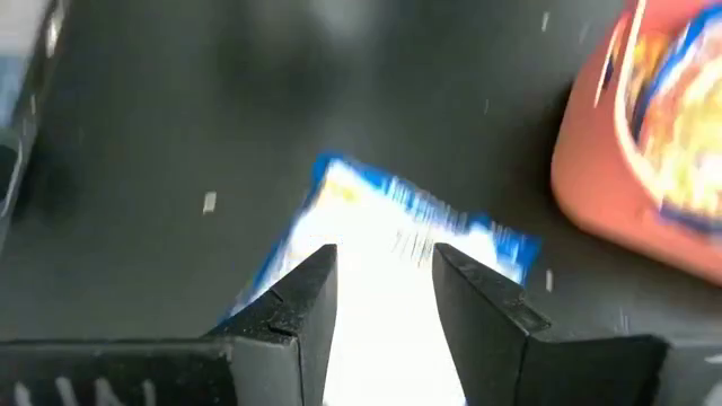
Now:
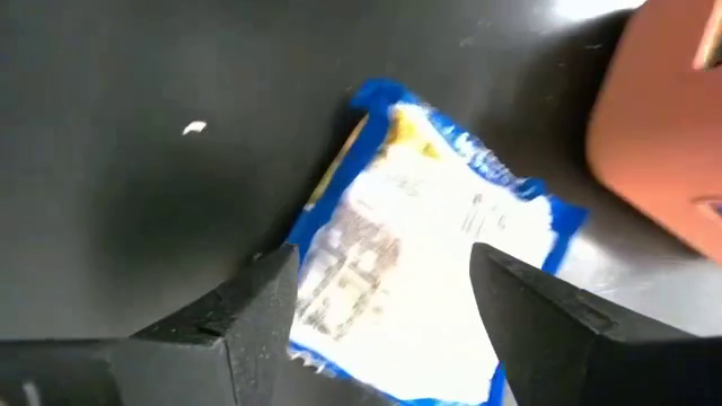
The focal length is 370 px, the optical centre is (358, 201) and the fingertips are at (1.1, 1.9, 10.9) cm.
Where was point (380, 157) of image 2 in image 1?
[313, 205]
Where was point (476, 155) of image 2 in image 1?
[408, 195]
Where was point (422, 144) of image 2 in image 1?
[344, 192]
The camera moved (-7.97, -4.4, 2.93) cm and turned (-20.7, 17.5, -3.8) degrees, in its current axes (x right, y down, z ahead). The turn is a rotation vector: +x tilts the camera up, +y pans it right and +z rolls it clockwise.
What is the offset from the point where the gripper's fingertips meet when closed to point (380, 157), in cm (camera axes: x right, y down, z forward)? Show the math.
Same point in image 1: (313, 205)
Lens distortion: small
Corrected for the turn = (313, 205) rotated by (20.7, -17.5, 3.8) degrees = (186, 50)
Parallax in x = 186 - 380 = -194 px
Pixels from centre = 186 - 358 = -172 px
Depth = (focal length * move right - pixels from centre * move ahead) / parallax = (370 * (-7.97) - (-172) * 2.93) / (-194) = (-2948.9 - (-503.96)) / (-194) = -2444.94 / (-194) = 12.6 cm
Right of the camera = (x - centre x) * depth / focal length = (380 - 358) * 12.6 / 370 = 0.7 cm
Down from the camera = (y - centre y) * depth / focal length = (157 - 201) * 12.6 / 370 = -1.5 cm
Offset = (right, down, depth) - fingertips = (0.7, -1.5, 12.6) - (1.1, 1.9, 10.9) = (-0.4, -3.4, 1.7) cm
Between the fingers? no
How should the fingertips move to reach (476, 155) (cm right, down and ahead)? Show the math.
Same point in image 1: (408, 195)
Lens distortion: small
Corrected for the turn = (408, 195) rotated by (20.7, -17.5, 3.8) degrees = (297, 53)
Parallax in x = 297 - 476 = -179 px
Pixels from centre = 297 - 358 = -61 px
Depth = (focal length * move right - pixels from centre * move ahead) / parallax = (370 * (-7.97) - (-61) * 2.93) / (-179) = (-2948.9 - (-178.73)) / (-179) = -2770.17 / (-179) = 15.5 cm
Right of the camera = (x - centre x) * depth / focal length = (476 - 358) * 15.5 / 370 = 4.9 cm
Down from the camera = (y - centre y) * depth / focal length = (155 - 201) * 15.5 / 370 = -1.9 cm
Offset = (right, down, depth) - fingertips = (4.9, -1.9, 15.5) - (1.1, 1.9, 10.9) = (3.8, -3.8, 4.6) cm
Between the fingers? no
